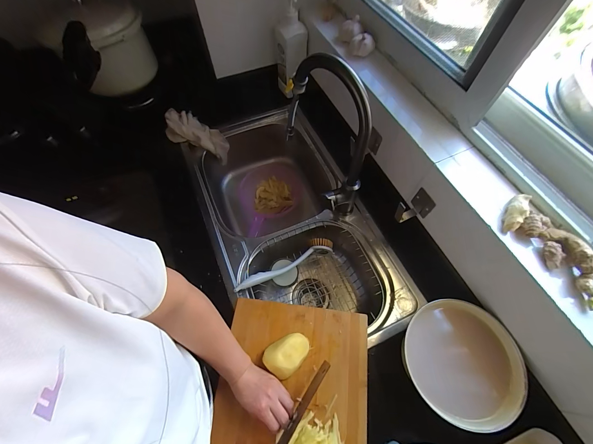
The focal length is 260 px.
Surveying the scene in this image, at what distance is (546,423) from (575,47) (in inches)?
26.61

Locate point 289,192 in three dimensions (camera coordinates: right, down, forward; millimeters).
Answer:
(-26, -108, 947)

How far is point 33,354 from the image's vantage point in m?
0.181

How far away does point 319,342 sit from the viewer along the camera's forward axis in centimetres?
53.9

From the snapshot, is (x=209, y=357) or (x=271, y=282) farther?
(x=271, y=282)

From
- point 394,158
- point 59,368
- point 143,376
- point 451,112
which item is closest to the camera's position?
point 59,368

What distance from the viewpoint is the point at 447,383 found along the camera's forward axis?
623 millimetres

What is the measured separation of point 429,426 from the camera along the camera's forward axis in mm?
523

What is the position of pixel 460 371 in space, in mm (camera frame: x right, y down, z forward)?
(393, 357, 621)

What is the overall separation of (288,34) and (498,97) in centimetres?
57.4

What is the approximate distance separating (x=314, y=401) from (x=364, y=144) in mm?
499

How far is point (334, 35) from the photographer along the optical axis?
0.691 m

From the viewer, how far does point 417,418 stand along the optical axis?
1.762ft

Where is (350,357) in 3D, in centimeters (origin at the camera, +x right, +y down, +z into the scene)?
(10.8, 27.3, 52.4)

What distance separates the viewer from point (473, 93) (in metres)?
0.478

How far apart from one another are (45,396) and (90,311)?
0.060 metres

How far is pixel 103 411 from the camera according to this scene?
0.221m

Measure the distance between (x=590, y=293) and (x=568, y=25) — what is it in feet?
1.494

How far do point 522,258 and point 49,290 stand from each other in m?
0.596

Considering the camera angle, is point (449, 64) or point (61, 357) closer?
point (61, 357)

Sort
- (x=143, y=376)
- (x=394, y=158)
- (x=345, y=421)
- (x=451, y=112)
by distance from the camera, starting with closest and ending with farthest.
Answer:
1. (x=143, y=376)
2. (x=345, y=421)
3. (x=451, y=112)
4. (x=394, y=158)

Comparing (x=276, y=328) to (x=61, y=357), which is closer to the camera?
(x=61, y=357)

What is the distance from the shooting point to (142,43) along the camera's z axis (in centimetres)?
72.5
